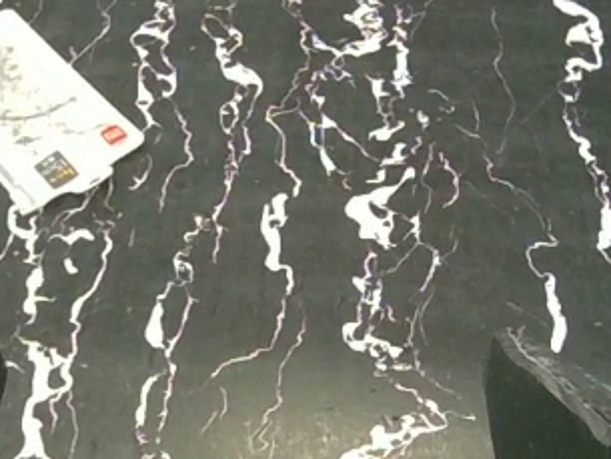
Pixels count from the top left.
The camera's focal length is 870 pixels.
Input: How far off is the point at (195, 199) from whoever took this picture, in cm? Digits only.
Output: 49
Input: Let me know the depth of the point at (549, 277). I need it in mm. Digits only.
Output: 445
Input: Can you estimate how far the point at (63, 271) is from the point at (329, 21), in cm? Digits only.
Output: 25
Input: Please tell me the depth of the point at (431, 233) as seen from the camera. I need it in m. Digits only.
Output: 0.47
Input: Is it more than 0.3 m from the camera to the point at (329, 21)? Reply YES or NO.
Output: YES
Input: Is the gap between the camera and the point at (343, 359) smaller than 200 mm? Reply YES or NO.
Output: NO
